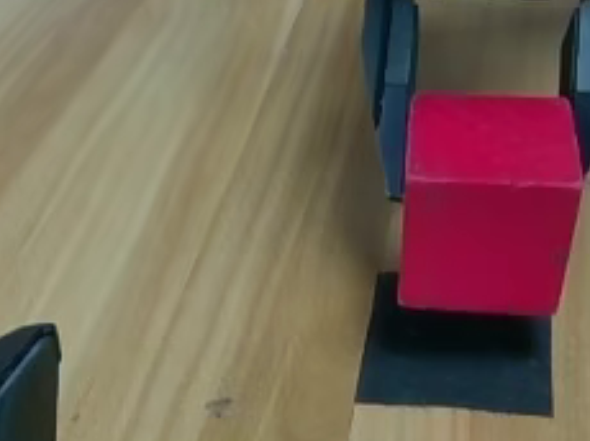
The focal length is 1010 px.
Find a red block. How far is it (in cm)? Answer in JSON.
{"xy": [491, 178], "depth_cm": 23.3}
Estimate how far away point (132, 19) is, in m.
0.471
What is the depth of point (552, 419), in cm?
25.0
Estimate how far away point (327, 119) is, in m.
0.378
